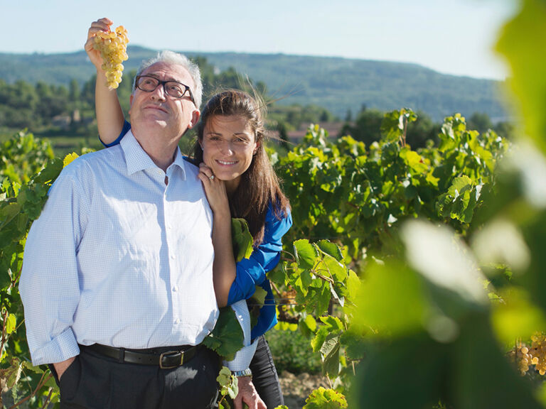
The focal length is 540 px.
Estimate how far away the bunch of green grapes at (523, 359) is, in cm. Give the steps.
Edges: (523, 343), (523, 375)
Real size: about 13.2 cm
Size in pixels = 375 - 343 = 32 px
Depth = focal length * real size / size in pixels = 540 * 13.2 / 32 = 222.8 cm
